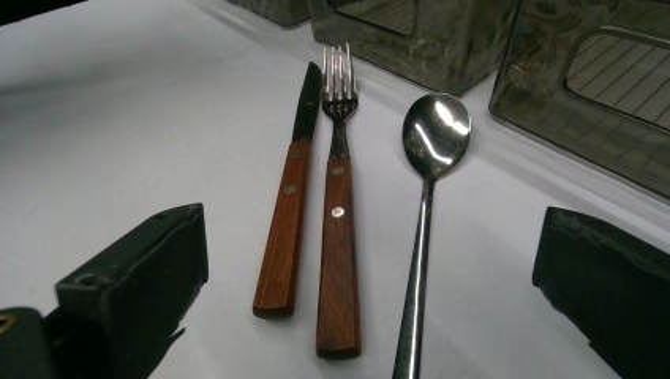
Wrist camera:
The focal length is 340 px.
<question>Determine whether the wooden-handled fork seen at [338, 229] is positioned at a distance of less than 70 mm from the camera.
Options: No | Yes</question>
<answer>No</answer>
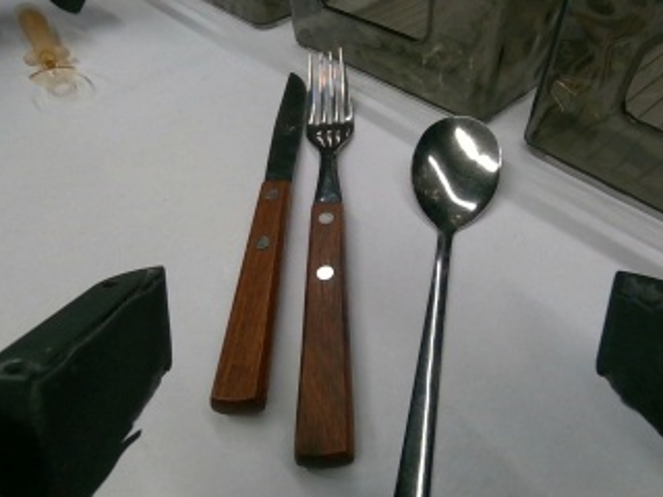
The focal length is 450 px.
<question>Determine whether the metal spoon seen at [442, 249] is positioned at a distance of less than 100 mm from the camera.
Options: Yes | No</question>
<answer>No</answer>
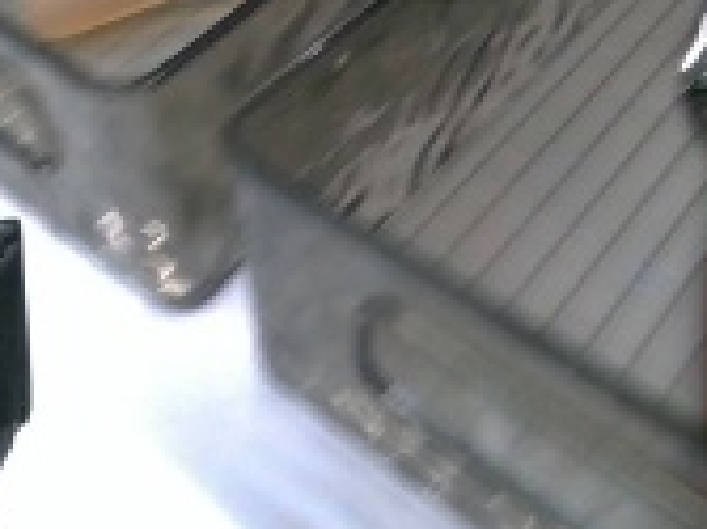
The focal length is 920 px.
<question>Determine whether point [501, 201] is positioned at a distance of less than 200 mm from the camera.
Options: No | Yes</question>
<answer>No</answer>
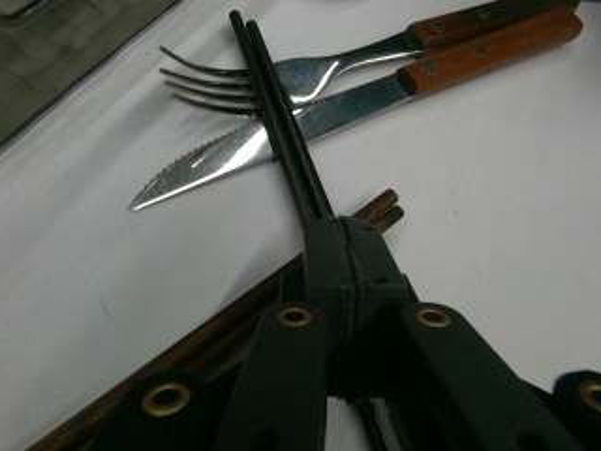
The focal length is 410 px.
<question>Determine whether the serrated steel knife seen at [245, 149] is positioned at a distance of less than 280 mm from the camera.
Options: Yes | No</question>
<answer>Yes</answer>
